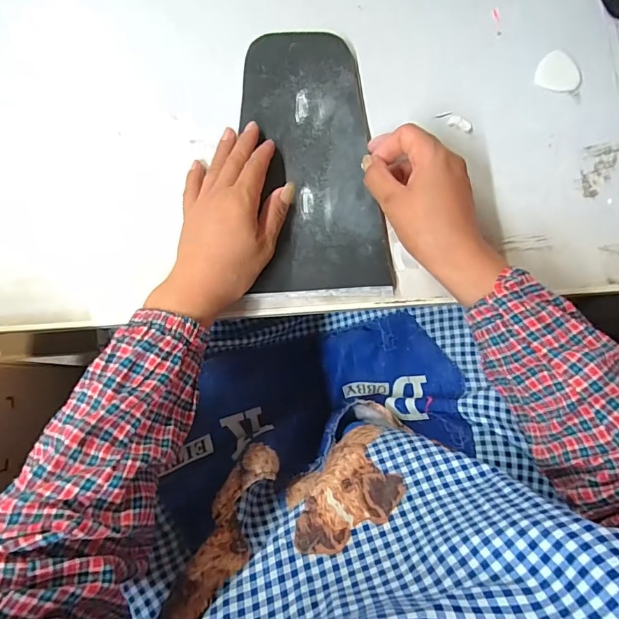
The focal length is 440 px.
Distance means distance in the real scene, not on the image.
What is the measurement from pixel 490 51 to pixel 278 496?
0.462m

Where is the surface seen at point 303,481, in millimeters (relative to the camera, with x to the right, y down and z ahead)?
(-5, 155, 396)

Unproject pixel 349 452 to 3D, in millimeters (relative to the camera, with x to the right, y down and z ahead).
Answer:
(33, 119, 364)

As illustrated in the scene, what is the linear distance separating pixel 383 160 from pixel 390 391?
23.8 cm

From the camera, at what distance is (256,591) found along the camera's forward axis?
28.3 cm

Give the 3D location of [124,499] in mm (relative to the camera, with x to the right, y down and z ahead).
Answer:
(-112, 115, 266)

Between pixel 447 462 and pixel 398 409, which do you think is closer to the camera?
pixel 447 462

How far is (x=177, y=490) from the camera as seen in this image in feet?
1.217

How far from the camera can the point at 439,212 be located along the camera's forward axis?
32.2 cm

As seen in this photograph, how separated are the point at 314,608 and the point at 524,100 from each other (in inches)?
17.99

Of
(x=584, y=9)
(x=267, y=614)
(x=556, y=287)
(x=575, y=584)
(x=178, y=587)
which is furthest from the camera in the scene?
(x=584, y=9)

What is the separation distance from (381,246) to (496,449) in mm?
202

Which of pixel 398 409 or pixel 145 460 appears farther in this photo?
pixel 398 409

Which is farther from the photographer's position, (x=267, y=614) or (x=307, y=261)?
(x=307, y=261)

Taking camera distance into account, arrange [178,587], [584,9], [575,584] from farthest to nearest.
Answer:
[584,9]
[178,587]
[575,584]

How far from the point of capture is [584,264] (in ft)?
1.279

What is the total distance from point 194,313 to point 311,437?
7.93 inches

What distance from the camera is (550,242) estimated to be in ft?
1.284

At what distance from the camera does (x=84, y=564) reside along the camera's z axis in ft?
0.785

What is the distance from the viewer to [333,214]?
39.0 cm

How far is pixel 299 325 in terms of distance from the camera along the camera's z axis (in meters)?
0.516

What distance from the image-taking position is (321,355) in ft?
1.661

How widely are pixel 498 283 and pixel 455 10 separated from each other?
1.032 ft
